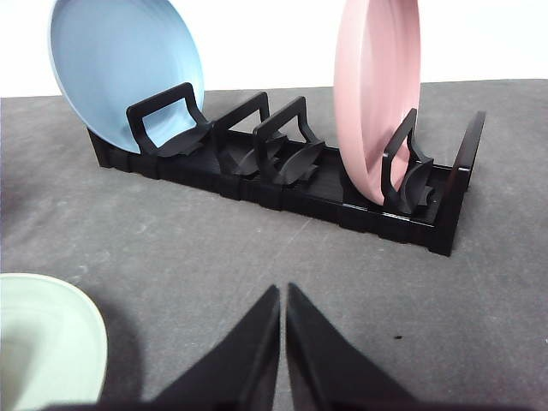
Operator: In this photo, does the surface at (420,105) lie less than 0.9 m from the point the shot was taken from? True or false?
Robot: True
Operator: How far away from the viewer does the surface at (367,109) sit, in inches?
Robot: ~14 in
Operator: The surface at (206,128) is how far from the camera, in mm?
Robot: ~505 mm
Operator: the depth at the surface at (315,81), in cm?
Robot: ~70 cm
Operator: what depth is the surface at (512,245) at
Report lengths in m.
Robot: ~0.32 m
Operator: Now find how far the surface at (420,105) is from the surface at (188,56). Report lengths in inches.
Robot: ~14 in
